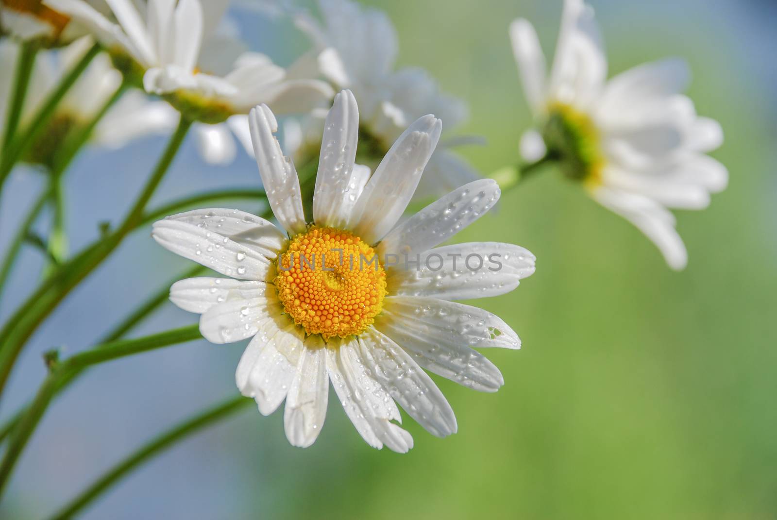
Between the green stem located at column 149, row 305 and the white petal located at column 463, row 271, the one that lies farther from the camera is the green stem.
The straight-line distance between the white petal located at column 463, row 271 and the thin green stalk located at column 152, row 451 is 6.3 cm.
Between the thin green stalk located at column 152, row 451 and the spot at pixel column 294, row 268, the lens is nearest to the spot at pixel column 294, row 268.
